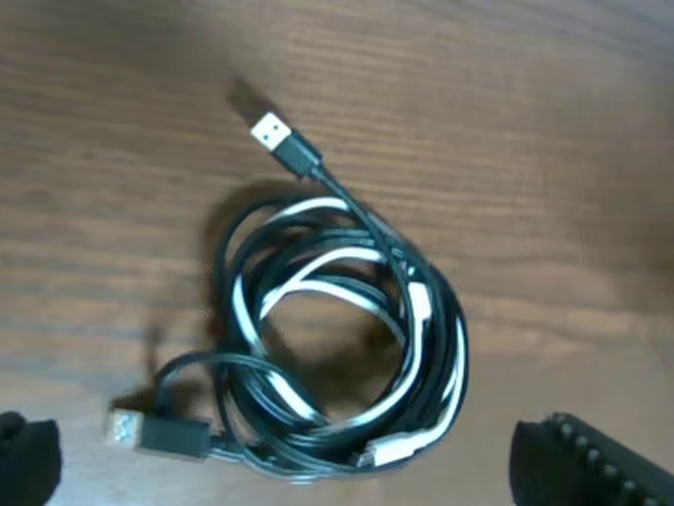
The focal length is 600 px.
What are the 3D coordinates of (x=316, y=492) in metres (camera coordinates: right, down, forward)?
(-0.010, 0.108, 0.273)

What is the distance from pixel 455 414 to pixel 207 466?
105 mm

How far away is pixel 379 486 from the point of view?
289 millimetres

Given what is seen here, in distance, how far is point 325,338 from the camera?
28.2 centimetres

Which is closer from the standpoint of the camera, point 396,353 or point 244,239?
point 244,239

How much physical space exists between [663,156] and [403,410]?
0.295m

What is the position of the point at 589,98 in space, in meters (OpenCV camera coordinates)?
(0.161, -0.099, 0.394)

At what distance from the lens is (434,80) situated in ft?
1.086

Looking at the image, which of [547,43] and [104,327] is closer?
[104,327]

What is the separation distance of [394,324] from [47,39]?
0.198 metres

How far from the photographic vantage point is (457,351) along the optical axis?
0.870ft

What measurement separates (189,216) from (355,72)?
11.7cm

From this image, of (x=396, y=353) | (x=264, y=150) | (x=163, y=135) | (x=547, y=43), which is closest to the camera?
(x=163, y=135)

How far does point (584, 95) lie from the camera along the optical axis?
39.1cm

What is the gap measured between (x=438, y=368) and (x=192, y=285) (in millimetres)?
110

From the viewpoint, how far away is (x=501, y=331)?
1.105ft

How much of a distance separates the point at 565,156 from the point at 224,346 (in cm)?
24.4

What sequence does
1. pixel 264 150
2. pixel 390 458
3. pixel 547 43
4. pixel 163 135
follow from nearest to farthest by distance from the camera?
1. pixel 390 458
2. pixel 163 135
3. pixel 264 150
4. pixel 547 43

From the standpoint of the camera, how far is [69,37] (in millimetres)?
236

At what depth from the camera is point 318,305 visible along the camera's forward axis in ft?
0.926

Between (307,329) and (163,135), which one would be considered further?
(307,329)

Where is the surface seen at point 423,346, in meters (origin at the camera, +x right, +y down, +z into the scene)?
(0.037, 0.040, 0.265)

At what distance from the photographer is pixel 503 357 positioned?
0.336 m
